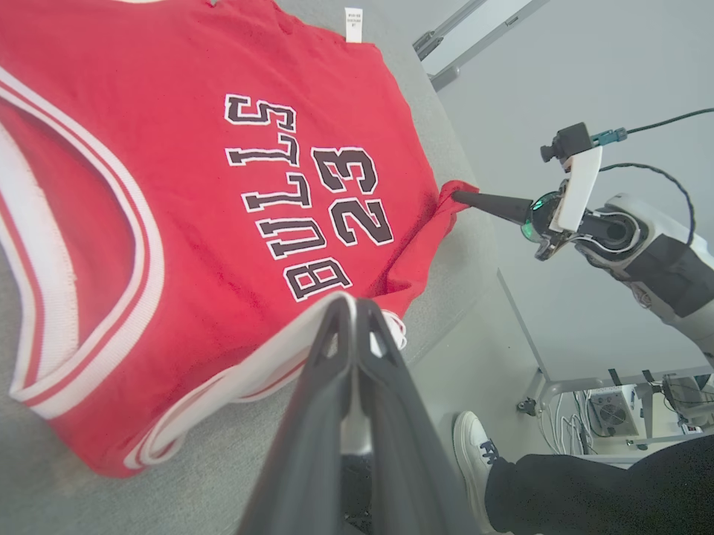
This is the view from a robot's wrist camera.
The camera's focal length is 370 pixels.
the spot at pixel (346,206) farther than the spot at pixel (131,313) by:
14.3 centimetres
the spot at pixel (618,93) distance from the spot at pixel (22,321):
130.1 centimetres
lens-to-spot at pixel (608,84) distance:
99.1 centimetres
